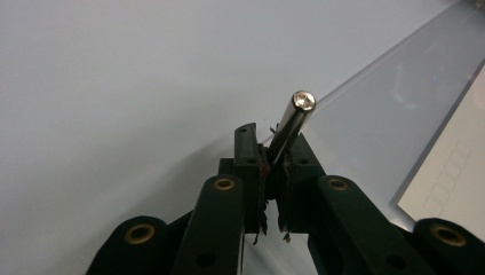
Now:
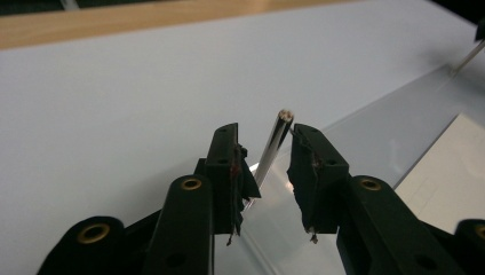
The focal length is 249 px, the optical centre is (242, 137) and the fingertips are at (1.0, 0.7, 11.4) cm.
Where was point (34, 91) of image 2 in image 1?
out of view
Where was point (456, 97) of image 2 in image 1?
[481, 37]
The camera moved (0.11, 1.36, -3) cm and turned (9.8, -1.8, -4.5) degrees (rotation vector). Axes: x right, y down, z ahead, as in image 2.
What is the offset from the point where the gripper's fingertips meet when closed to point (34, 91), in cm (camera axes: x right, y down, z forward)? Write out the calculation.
Match in image 1: out of view, so can't triangulate
Depth ≈ 16.1 cm
Right of the camera ≈ -13.6 cm
Down from the camera ≈ -3.1 cm
Offset = (right, down, depth) − fingertips = (-13.6, -3.1, 16.1) − (1.0, 0.7, 11.4) = (-14.6, -3.8, 4.7) cm
Between the fingers? no
